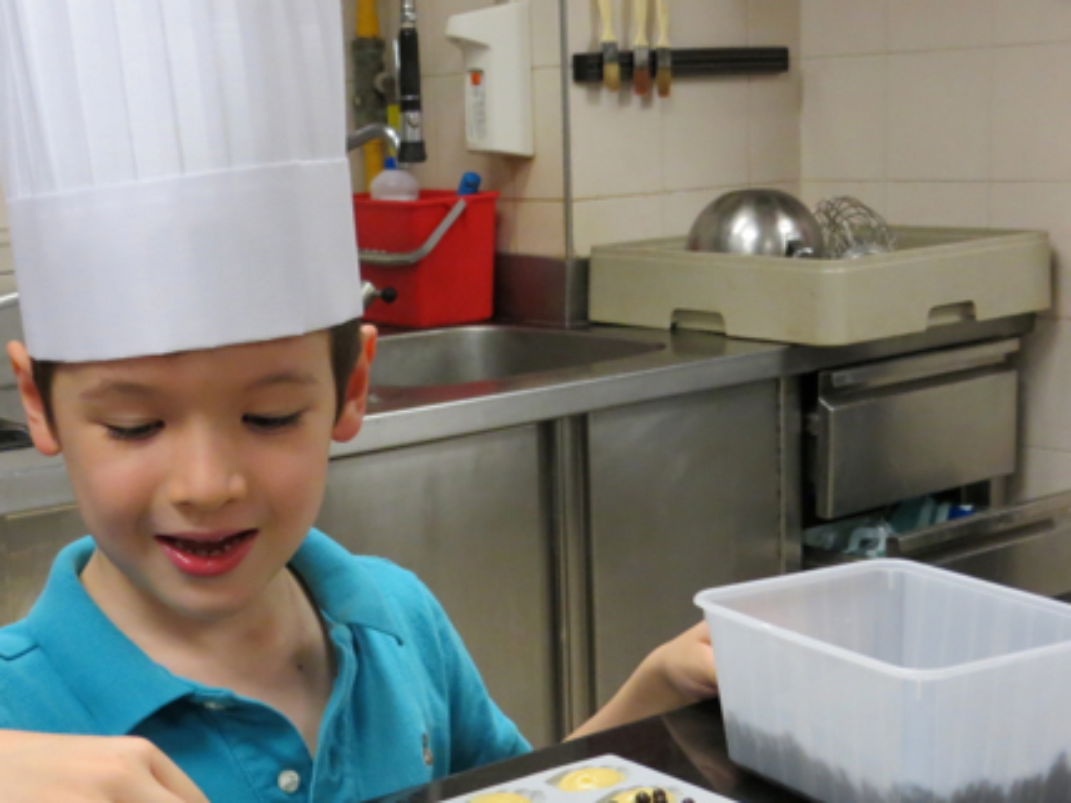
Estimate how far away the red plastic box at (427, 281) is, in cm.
266.2
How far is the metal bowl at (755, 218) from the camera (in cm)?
245.5
